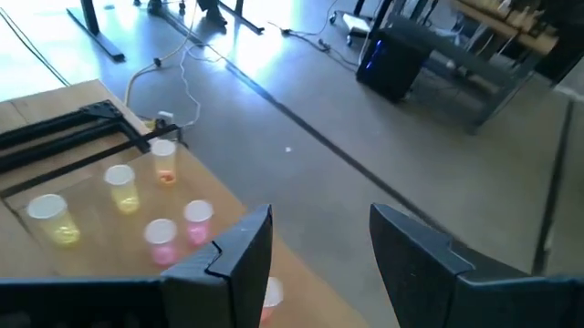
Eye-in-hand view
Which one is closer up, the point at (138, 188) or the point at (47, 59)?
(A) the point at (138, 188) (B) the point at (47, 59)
A

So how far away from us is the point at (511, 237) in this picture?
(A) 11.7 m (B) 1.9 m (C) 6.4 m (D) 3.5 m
B

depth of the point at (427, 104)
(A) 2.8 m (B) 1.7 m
A

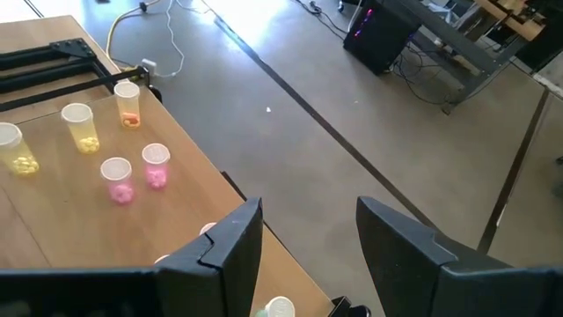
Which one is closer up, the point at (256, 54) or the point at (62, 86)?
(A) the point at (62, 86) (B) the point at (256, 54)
A

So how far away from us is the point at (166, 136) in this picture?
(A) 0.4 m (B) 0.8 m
A

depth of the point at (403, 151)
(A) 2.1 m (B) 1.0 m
A

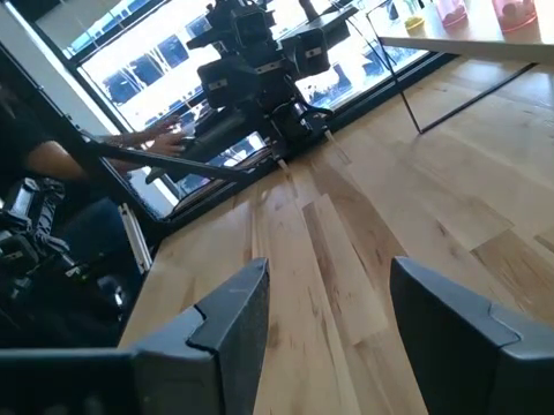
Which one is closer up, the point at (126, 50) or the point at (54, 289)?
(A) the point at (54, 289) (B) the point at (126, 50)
A

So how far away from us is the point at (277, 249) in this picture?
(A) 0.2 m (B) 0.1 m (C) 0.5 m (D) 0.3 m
C

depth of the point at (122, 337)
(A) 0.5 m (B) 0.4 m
A

